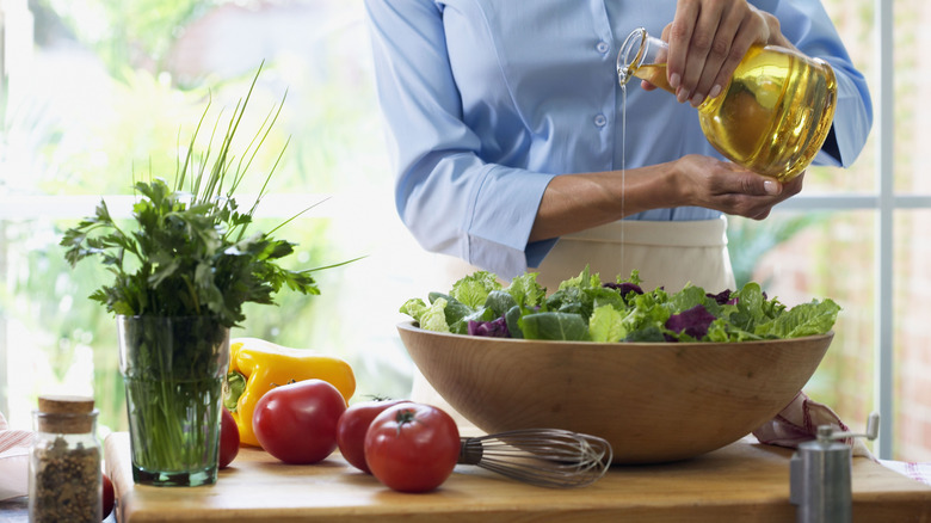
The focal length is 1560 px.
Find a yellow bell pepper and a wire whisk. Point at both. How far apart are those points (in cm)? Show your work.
Yellow bell pepper: pixel (275, 373), depth ≈ 145.1 cm
Wire whisk: pixel (540, 456), depth ≈ 119.0 cm
Difference in the image plane ≈ 23.8 cm
Depth difference = 145.1 − 119.0 = 26.1 cm
Distance = √(difference in the image plane² + depth difference²) = √(23.8² + 26.1²) = 35.3 cm
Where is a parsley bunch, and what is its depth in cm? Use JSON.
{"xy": [190, 240], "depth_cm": 109.2}
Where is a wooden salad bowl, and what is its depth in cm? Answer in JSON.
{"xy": [620, 386], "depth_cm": 113.6}
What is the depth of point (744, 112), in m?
1.300
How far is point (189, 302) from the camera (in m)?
1.102
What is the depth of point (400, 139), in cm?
162.1
